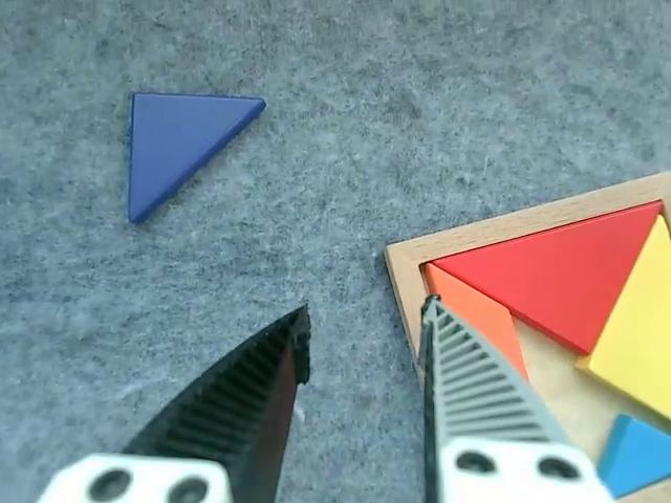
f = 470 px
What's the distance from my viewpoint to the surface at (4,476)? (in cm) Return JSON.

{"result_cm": 16.3}

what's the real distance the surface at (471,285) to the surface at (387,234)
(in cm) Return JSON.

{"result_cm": 3.7}

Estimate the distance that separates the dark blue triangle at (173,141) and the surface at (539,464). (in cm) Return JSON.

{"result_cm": 15.1}

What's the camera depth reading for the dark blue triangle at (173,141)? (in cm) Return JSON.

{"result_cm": 17.2}

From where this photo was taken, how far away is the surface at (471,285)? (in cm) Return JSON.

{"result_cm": 17.7}

